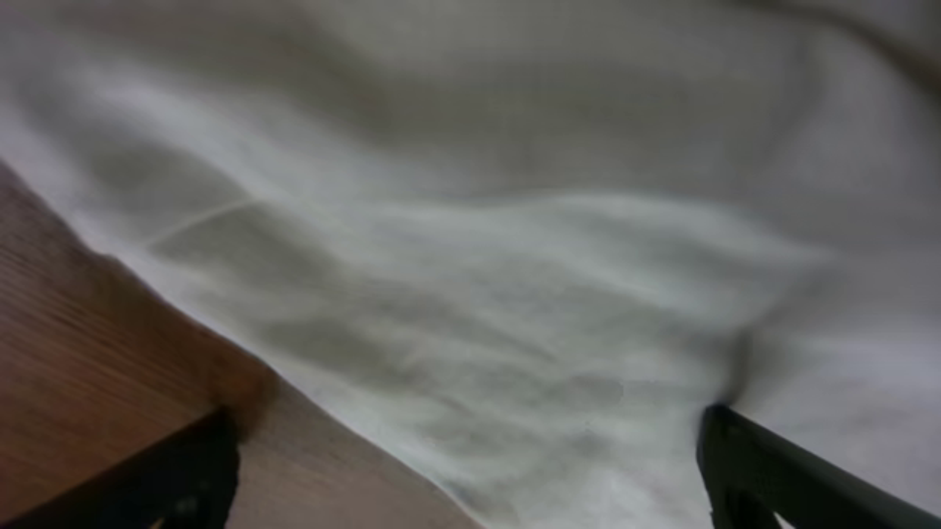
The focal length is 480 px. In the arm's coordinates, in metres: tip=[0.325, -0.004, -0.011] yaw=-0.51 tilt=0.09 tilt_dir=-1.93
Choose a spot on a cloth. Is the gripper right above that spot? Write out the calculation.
Cloth: at (547, 218)
Where the gripper would land: (468, 427)
Offset right in the image ~ 0.011 m
Offset up in the image ~ 0.048 m
Image right, in the arm's axes = (cos(yaw), sin(yaw)) = (cos(-0.51), sin(-0.51)) = (0.873, -0.488)
Image up, in the arm's axes = (-sin(yaw), cos(yaw)) = (0.488, 0.873)
Move = offset right * image right + offset up * image up = 0.011 * (0.873, -0.488) + 0.048 * (0.488, 0.873) = (0.033, 0.037) m
Target = tip + move = (0.325, -0.004) + (0.033, 0.037) = (0.358, 0.033) m
Distance to move = sqrt(0.033**2 + 0.037**2) = 0.050 m
Lined up (within 0.02 m)? 0.050 >= 0.02, so no
